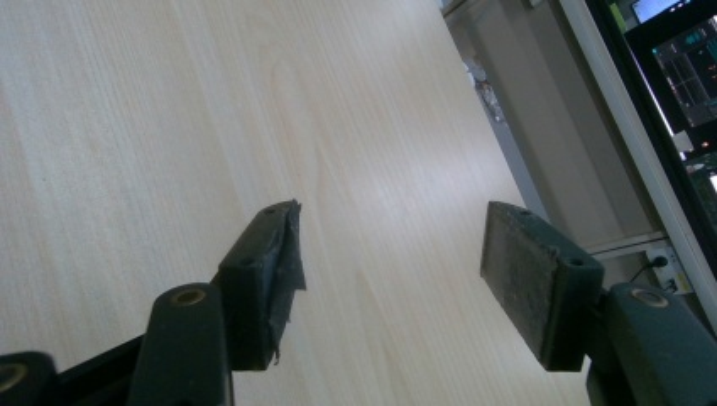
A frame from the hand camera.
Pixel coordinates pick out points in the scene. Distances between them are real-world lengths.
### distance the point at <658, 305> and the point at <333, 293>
Approximately 17.8 centimetres.

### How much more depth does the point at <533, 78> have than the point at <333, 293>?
Approximately 89.2 centimetres.

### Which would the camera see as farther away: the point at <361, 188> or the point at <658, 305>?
The point at <361, 188>.

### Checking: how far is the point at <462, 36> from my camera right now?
Approximately 128.2 centimetres.

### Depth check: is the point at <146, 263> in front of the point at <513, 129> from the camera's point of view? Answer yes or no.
Yes.

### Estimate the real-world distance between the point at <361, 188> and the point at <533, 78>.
Approximately 106.3 centimetres.

